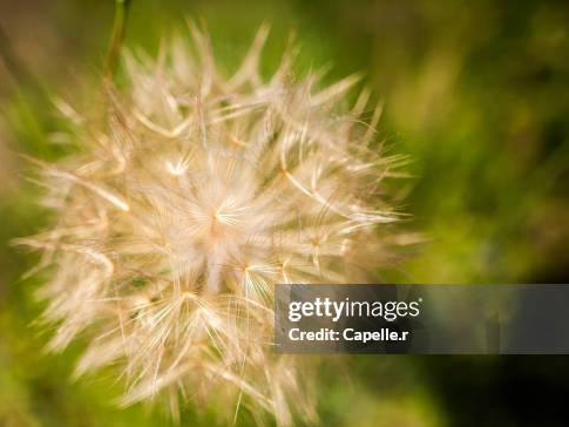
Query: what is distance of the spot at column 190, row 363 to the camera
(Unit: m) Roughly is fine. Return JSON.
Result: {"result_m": 0.15}
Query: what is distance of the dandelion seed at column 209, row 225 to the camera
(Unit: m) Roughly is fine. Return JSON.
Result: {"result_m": 0.14}
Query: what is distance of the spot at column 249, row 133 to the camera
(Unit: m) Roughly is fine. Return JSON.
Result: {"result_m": 0.15}
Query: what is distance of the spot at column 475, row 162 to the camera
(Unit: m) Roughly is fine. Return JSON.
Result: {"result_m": 0.19}
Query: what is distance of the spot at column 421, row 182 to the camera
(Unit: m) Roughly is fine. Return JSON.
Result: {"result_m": 0.19}
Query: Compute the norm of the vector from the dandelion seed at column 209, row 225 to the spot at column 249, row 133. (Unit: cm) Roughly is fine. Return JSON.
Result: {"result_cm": 2}
